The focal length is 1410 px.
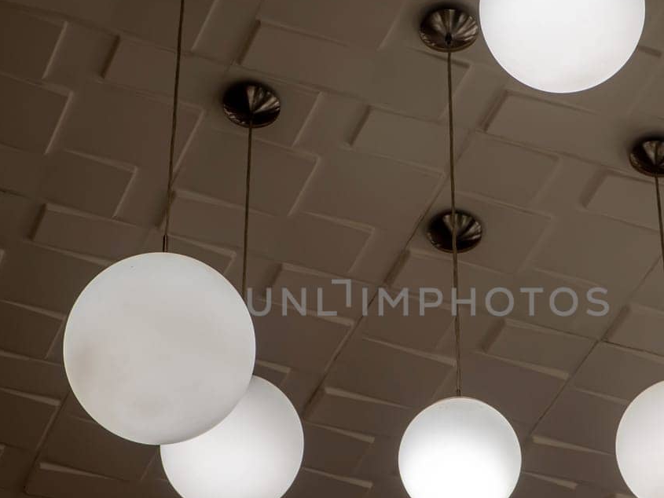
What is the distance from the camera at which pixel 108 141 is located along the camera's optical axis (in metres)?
3.14

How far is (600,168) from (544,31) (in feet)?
3.93

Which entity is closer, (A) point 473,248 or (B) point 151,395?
(B) point 151,395

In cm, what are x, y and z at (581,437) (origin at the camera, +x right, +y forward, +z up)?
(66, 368, -50)

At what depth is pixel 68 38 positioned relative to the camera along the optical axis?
298 centimetres

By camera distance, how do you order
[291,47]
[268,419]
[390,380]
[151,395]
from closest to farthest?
[151,395] → [268,419] → [291,47] → [390,380]

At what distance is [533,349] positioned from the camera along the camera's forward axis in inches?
137

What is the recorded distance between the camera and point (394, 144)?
313 centimetres

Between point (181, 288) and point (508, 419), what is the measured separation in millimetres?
1876

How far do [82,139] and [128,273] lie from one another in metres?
1.24

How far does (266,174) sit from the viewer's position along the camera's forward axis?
3.20m

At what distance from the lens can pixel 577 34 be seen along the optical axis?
1992 mm

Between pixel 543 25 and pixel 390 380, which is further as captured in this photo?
pixel 390 380

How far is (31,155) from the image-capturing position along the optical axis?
10.4ft

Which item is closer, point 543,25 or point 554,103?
point 543,25

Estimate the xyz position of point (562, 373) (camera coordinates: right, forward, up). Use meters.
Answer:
(0.58, 3.53, -0.31)

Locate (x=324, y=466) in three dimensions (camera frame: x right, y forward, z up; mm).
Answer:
(-21, 3794, -588)

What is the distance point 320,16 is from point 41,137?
2.25ft

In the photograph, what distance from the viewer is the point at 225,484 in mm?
2284

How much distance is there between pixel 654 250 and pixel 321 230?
2.57 ft

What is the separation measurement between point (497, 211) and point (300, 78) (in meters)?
0.56

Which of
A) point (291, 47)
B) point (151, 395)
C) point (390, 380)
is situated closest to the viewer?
point (151, 395)

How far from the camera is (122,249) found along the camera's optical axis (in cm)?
334
